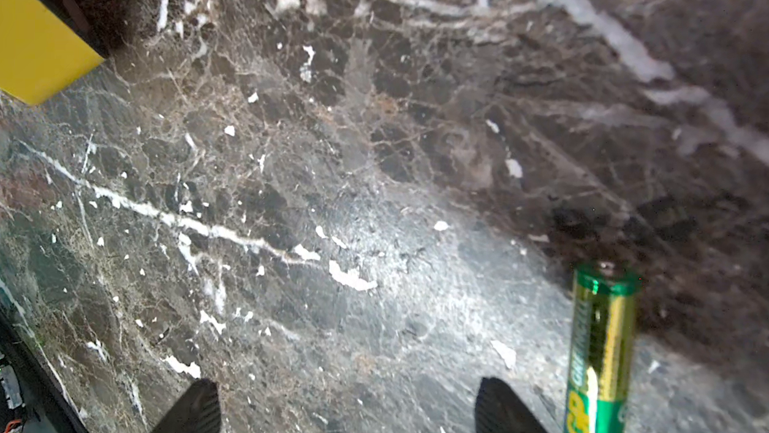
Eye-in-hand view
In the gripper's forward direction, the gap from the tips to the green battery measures 0.4 inches.
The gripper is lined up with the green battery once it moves 2.5 inches right and 0.2 inches up.
